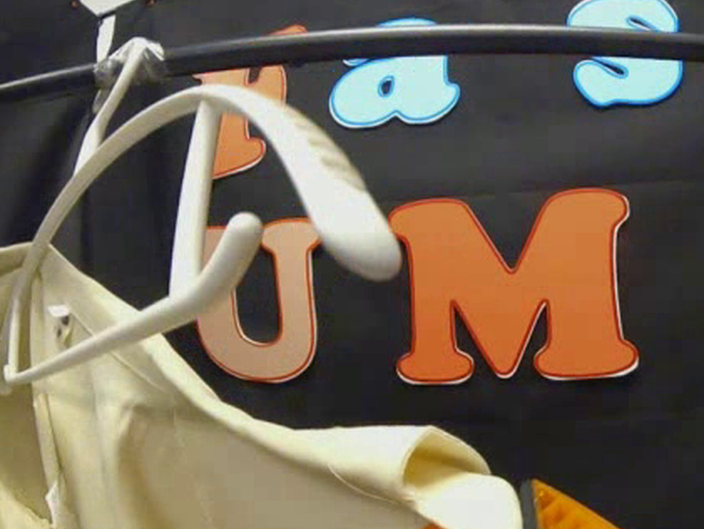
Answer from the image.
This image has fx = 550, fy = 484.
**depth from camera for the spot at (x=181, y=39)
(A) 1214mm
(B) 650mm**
(A)

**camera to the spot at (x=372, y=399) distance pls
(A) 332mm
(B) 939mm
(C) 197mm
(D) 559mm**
(B)

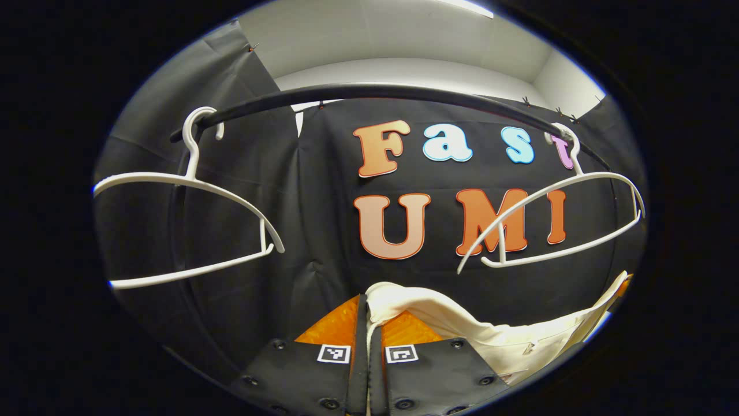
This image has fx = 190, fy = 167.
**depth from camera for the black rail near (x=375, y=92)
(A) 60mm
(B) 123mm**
(B)

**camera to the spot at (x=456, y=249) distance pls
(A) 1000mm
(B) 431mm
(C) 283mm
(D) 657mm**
(D)

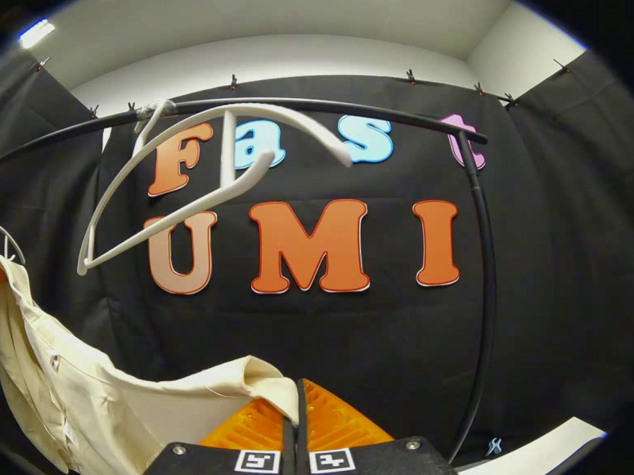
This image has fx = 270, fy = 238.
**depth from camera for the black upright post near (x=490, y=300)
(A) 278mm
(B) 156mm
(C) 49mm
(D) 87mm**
(A)

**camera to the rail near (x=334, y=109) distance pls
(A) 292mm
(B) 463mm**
(A)

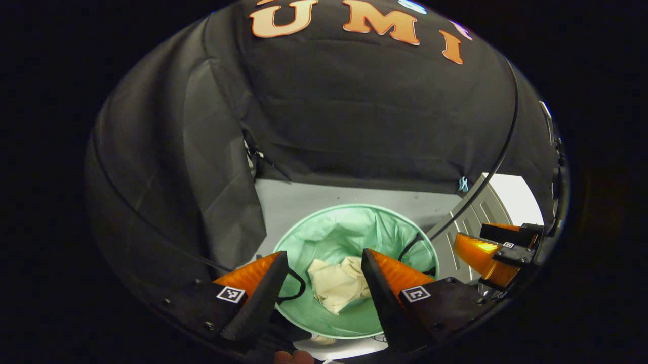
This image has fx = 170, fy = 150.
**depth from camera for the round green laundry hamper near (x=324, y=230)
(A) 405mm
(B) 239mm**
(A)

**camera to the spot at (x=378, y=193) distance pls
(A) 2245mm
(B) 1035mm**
(B)

